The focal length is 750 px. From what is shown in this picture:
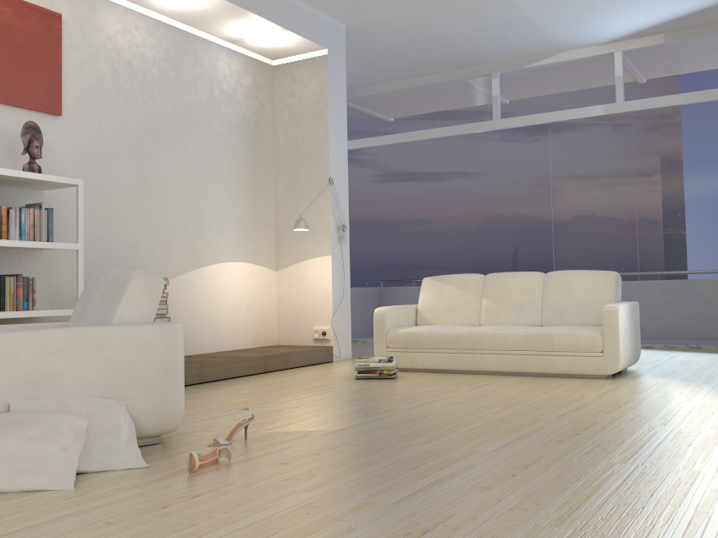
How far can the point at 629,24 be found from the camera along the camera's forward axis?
26.7 ft

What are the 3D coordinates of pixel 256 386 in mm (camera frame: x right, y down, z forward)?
(-784, 902, 5824)

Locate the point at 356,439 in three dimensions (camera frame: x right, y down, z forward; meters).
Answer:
(-0.01, 0.82, 3.62)

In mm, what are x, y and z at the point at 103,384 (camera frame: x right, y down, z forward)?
(-1128, 511, 3365)

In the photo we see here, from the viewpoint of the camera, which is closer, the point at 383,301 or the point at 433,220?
the point at 383,301

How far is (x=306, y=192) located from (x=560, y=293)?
2.87 m

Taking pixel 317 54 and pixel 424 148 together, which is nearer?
pixel 317 54

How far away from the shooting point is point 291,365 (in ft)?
23.2

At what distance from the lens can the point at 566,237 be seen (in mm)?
9033

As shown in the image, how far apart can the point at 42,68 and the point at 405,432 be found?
3.97 meters

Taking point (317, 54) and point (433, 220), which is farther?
point (433, 220)

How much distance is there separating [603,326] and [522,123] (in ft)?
14.0

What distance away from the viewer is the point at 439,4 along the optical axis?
7488mm

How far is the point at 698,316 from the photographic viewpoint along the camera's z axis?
325 inches

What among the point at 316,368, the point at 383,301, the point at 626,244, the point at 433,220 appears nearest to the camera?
the point at 316,368

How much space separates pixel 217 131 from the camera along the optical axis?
7.33 m

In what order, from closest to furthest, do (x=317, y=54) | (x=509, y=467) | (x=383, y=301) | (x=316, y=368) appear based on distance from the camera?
(x=509, y=467) → (x=316, y=368) → (x=317, y=54) → (x=383, y=301)

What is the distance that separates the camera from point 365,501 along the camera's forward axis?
2.55 m

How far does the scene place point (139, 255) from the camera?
21.2ft

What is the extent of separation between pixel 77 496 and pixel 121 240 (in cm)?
386

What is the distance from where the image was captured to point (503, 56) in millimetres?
9184

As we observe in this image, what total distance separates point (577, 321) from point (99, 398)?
423cm

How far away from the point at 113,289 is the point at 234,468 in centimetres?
115
